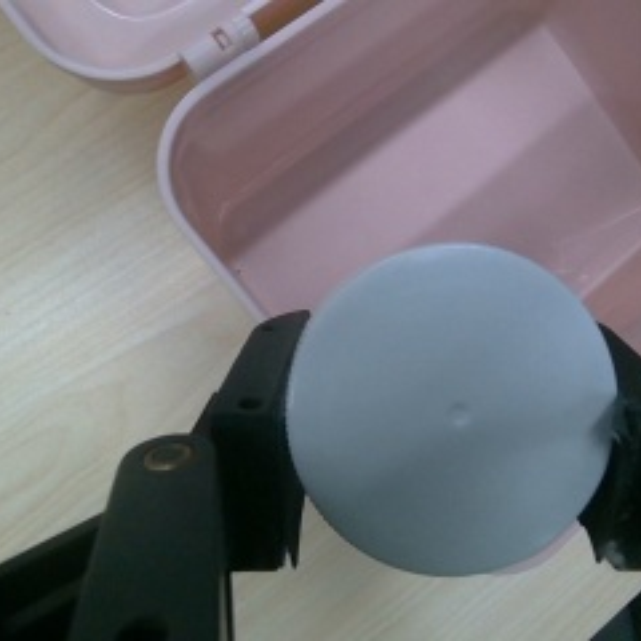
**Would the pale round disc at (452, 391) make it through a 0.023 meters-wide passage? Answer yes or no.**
No

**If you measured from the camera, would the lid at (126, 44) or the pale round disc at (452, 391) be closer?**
The pale round disc is closer.

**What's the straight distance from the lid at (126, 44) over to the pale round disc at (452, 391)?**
Straight line: 5.5 inches.

